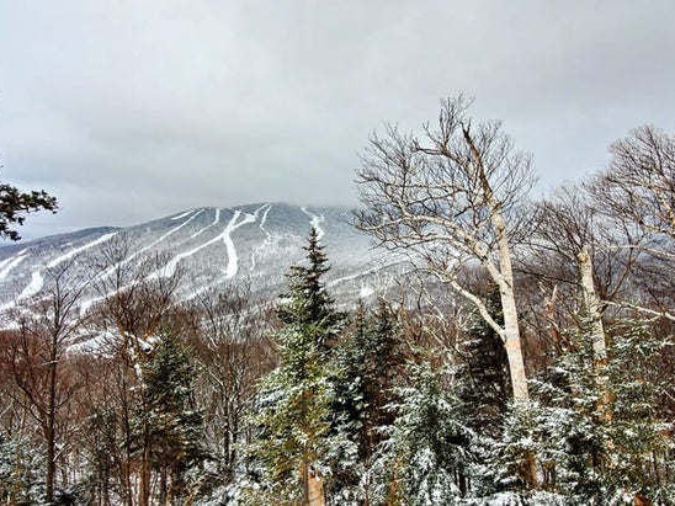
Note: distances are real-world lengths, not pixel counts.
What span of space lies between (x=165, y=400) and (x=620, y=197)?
15446 millimetres

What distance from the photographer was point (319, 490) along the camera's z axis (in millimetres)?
9369

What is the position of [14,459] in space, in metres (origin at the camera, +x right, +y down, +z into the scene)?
(-9.22, 5.90, 10.43)

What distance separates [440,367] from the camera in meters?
10.7

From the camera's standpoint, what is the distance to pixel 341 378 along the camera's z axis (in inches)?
513

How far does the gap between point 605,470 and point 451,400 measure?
14.5ft

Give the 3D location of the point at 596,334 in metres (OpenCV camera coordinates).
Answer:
(3.39, 1.07, 5.48)

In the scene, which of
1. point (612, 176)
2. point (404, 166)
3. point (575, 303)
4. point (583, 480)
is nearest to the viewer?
point (583, 480)

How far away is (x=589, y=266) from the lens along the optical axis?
9.13 m

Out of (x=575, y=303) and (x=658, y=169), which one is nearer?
(x=658, y=169)

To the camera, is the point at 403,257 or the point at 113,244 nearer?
the point at 403,257

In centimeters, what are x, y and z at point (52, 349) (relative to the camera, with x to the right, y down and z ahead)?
(-860, 290, 1112)

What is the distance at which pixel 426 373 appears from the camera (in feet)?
29.1

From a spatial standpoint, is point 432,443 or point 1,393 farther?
point 1,393

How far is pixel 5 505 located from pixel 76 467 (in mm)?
16312

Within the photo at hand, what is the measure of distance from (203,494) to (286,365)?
9223 millimetres

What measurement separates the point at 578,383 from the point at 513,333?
1845mm

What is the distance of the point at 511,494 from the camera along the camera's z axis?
6432 millimetres

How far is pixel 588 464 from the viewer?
16.1ft

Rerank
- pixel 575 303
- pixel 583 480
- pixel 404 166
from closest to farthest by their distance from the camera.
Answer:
1. pixel 583 480
2. pixel 404 166
3. pixel 575 303

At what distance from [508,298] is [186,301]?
26682 mm

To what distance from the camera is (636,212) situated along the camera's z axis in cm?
971

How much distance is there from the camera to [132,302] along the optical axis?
10.4 meters
